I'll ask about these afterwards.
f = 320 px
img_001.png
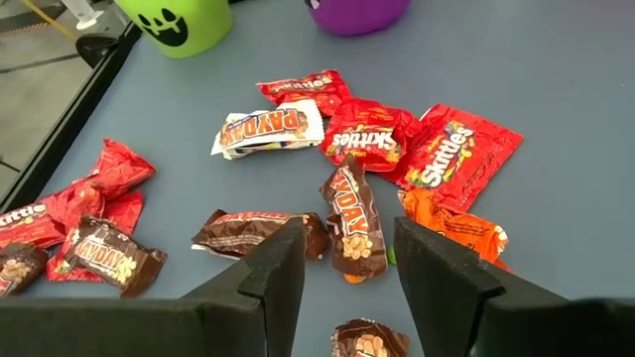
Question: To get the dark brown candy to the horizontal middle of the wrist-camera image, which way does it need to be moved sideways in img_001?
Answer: right

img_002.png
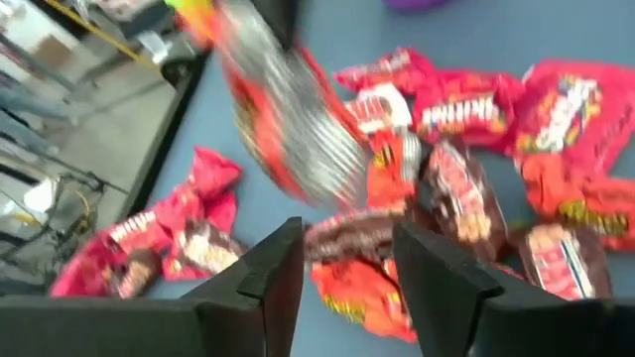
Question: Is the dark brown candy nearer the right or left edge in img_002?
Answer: right

